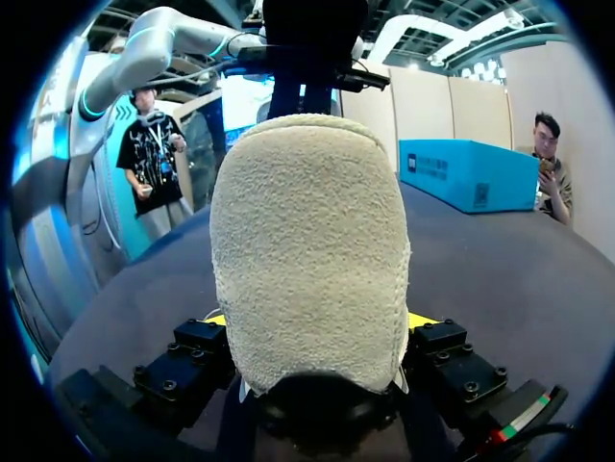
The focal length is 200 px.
Estimate the distance from the camera to the point at 432,108. Tell me briefly.
The depth is 1.717 m.
hey which is further back, the point at 233,73 or the point at 490,269
Tell me briefly.
The farther one is the point at 490,269.
If I'm looking through this camera, how far away is the point at 218,311? Tell me briefly.
I'd say 0.156 m.
what depth is the point at 399,101 at
Tell me briefly.
I'd say 1.721 m.
What depth does the camera see the point at 492,265 at? Tell me briefly.
The point at 492,265 sits about 0.169 m away.
